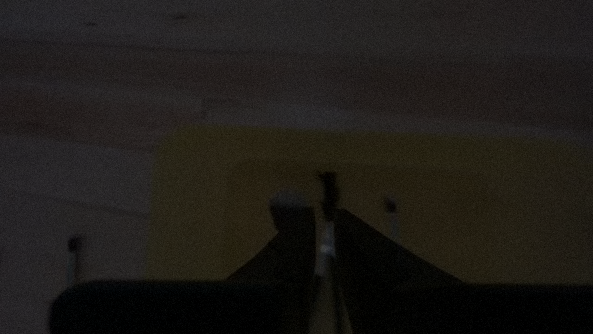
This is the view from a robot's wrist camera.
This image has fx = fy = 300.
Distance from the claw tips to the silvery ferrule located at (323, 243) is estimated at 8.4 centimeters.
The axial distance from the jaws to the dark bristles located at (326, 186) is 8.1 centimeters.
